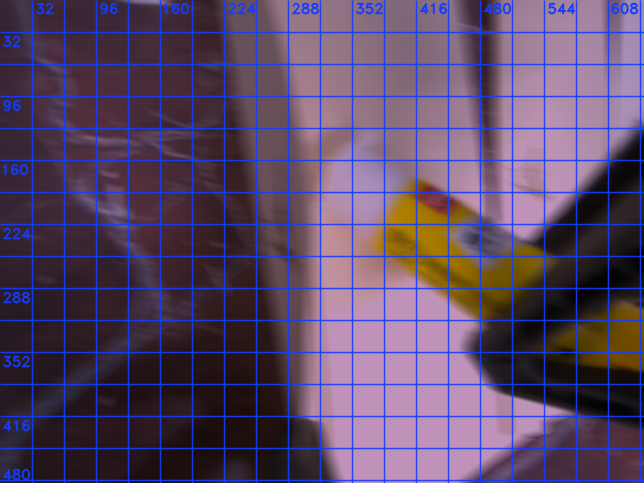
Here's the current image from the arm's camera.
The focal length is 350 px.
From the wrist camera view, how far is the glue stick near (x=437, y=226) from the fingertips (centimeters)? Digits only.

6.5

